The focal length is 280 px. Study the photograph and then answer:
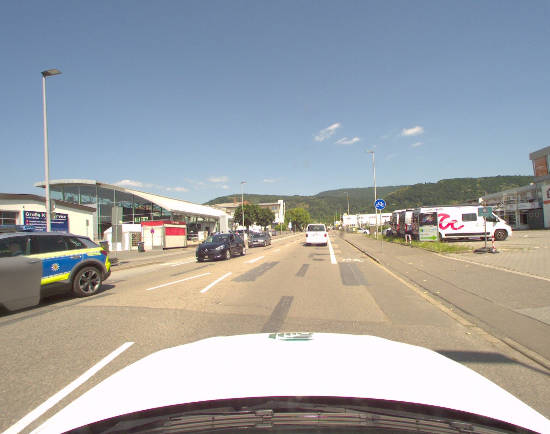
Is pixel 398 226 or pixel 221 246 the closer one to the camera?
pixel 221 246

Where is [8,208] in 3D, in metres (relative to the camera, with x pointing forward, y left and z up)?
(24.06, 22.11, 0.70)

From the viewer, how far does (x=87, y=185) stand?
42.7 m

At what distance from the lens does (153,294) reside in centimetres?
691

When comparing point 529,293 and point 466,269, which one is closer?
point 529,293

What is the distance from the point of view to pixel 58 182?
139 ft

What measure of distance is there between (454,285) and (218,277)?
6880 millimetres

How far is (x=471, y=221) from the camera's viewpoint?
17636 millimetres

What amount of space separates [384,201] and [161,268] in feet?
40.4

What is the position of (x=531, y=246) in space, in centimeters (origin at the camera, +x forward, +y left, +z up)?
(1197, -1169, -133)

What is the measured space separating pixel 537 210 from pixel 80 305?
4995 cm

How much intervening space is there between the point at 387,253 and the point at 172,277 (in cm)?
1099

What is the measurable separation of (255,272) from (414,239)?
13110 millimetres

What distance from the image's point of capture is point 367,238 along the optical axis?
3094 cm

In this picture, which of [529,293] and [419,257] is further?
[419,257]

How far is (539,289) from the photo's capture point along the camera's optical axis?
5479 mm

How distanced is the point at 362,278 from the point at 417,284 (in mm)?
1717

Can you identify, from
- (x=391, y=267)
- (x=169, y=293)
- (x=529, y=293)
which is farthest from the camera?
(x=391, y=267)

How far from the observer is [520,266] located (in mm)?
7896

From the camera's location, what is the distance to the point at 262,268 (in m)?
11.0

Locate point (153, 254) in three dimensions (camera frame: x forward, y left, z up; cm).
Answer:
(2266, 981, -301)

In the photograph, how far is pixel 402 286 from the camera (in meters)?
7.33

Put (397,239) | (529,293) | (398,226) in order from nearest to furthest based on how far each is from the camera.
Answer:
(529,293), (397,239), (398,226)
